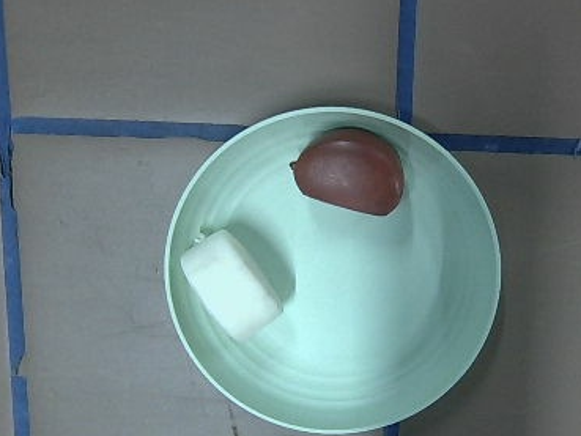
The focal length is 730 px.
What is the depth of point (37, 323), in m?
0.463
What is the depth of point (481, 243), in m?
0.437
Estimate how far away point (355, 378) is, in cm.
47.0
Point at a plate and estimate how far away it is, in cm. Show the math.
Location: (391, 296)
Edges: (166, 269), (499, 269)
Apparent size = 499 - 166 = 333 px
True size ≈ 19.8 cm
Distance from the camera = focal length × true size / apparent size = 730 × 19.8 / 333 = 43.4 cm
